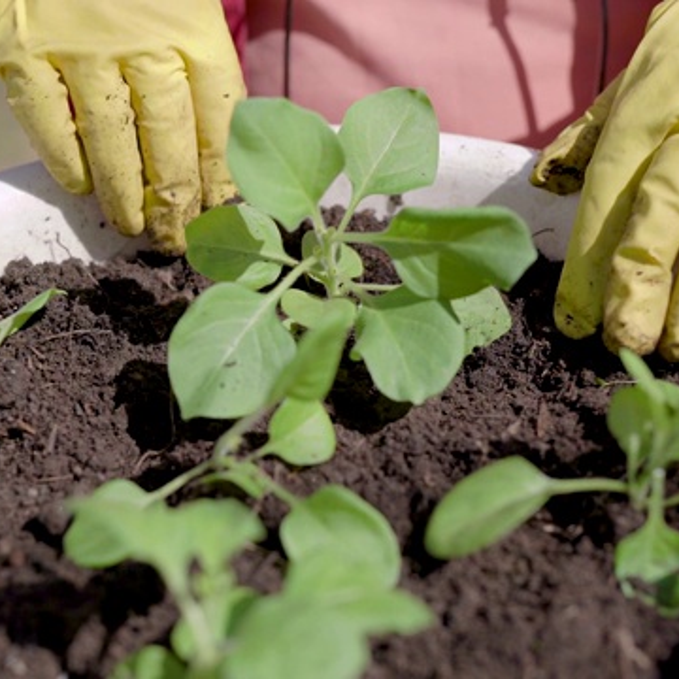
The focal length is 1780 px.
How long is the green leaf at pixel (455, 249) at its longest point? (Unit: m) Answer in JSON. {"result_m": 0.072}
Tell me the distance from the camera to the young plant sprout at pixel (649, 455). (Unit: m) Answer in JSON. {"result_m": 0.645}
